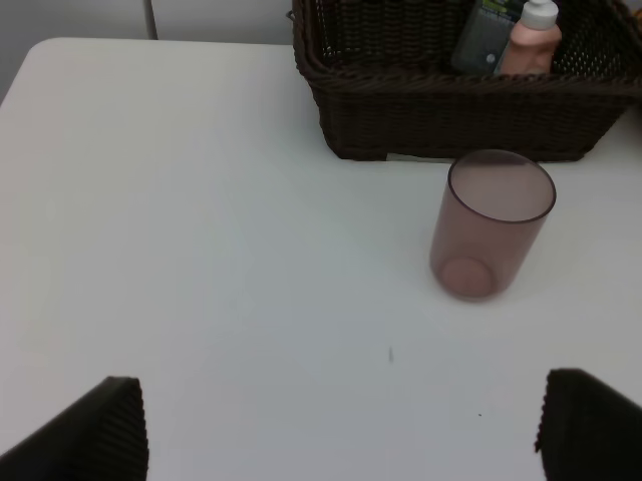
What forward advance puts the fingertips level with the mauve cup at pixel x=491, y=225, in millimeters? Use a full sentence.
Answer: Ignoring sideways offset, the mauve cup at pixel x=491, y=225 is ahead of the fingertips along the gripper's axis by 249 millimeters.
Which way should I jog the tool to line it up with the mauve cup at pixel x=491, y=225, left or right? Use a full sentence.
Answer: The lateral correction needed for the mauve cup at pixel x=491, y=225 is to the right.
